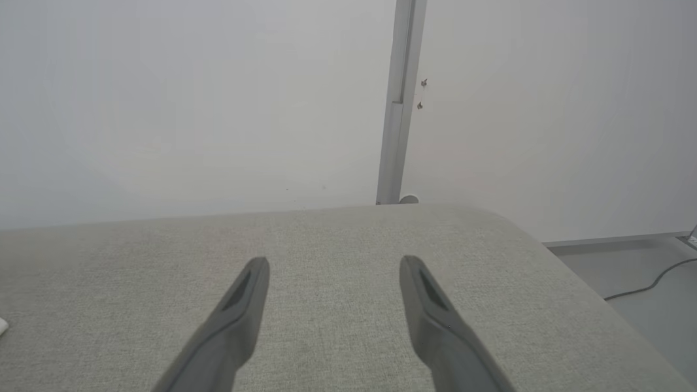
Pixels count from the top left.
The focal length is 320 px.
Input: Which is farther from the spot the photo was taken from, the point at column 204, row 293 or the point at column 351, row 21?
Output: point at column 351, row 21
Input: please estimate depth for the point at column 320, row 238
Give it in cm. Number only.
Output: 34.7
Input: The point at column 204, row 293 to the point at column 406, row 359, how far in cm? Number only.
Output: 16.8
